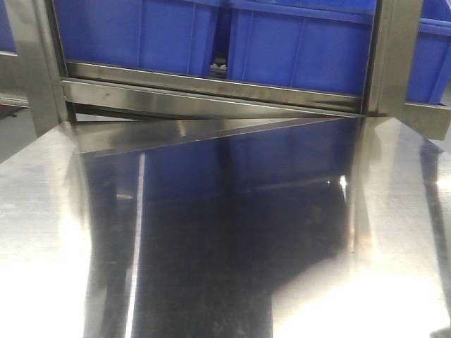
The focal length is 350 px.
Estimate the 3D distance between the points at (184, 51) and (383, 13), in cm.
36.5
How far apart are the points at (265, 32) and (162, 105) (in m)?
0.248
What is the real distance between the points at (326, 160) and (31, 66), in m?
0.610
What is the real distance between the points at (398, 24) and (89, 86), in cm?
55.9
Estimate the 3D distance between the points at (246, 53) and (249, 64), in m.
0.021
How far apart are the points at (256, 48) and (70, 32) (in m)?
0.371
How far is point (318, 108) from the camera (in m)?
0.695
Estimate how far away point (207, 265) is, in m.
0.280
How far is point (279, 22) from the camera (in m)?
0.672
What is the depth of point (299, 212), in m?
0.353
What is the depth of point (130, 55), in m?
0.700
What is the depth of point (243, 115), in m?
0.663
